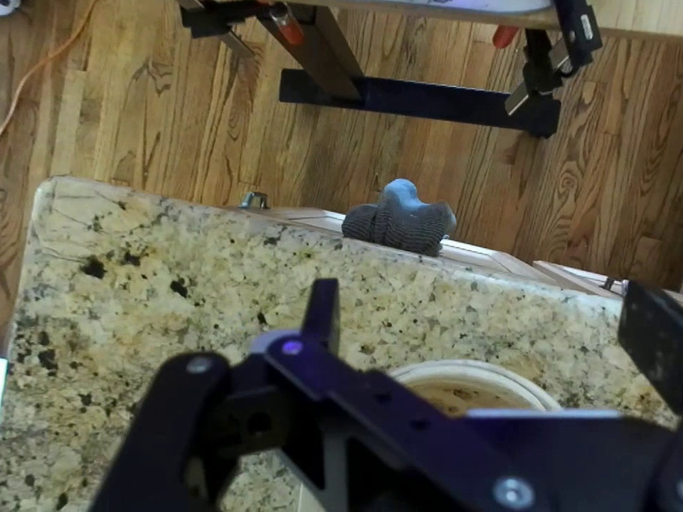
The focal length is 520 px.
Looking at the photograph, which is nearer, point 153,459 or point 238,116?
point 153,459

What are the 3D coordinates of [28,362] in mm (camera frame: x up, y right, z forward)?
(-97, -282, 499)

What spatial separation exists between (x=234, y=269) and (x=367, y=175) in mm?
939

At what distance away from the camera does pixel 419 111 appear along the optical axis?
1253 mm

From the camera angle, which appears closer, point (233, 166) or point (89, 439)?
point (89, 439)

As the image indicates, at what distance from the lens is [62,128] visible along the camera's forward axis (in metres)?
1.483

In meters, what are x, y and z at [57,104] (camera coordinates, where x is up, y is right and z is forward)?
(0.409, -0.760, 1.478)

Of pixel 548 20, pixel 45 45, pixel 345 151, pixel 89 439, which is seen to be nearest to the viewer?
pixel 548 20

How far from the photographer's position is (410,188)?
80.9 centimetres

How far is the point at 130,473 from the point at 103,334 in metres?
0.440

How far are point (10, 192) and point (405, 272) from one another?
1470 mm

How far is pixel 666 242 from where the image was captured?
125.6 centimetres

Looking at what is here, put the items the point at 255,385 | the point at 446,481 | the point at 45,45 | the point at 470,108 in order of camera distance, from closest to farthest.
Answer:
the point at 446,481 → the point at 255,385 → the point at 470,108 → the point at 45,45

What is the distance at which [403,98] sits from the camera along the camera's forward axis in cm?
125.6

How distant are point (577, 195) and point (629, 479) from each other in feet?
4.383

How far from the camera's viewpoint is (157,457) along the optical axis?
86 millimetres

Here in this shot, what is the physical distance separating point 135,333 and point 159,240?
3.40 inches

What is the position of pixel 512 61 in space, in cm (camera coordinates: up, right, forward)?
(48.3, 42.5, 126.5)

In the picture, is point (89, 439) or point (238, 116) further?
point (238, 116)

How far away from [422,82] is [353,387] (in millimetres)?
1307

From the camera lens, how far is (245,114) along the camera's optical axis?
4.582 ft

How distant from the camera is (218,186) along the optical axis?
4.678 ft

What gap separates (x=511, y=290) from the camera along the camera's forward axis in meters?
0.422
